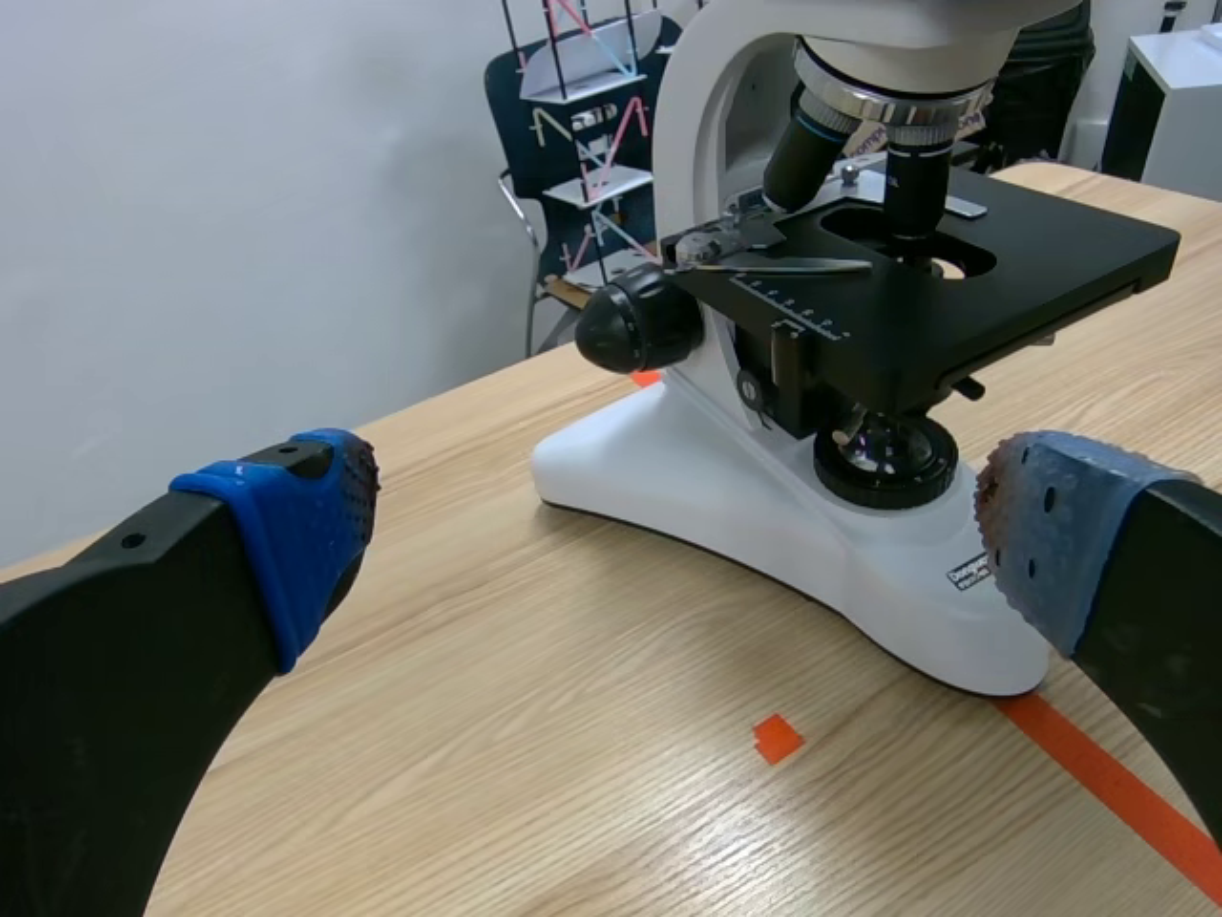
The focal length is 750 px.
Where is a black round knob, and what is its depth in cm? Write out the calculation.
Position in the image: (642, 323)
Endpoints: (609, 283), (664, 365)
Span in pixels = sqrt((664 - 609)^2 + (365 - 283)^2) = 99 px
True span ≈ 5.0 cm
Distance = focal length * true span / span in pixels = 750 * 5.0 / 99 = 37.9 cm
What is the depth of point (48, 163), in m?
1.02
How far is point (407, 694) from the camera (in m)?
0.39
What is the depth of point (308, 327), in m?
1.33
